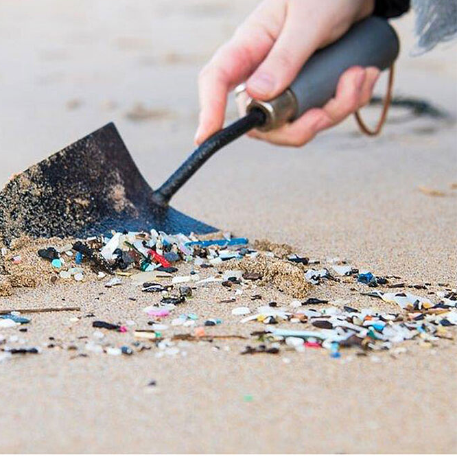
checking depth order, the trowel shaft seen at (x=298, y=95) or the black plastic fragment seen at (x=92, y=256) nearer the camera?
the black plastic fragment
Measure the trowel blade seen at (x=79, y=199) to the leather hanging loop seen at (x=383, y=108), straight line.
31.6 cm
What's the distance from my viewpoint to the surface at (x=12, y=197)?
75.7 cm
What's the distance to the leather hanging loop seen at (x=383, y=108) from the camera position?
101.2 cm
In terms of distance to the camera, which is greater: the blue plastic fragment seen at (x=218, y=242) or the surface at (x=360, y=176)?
the surface at (x=360, y=176)
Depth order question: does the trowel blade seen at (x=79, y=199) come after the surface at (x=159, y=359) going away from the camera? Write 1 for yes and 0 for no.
1
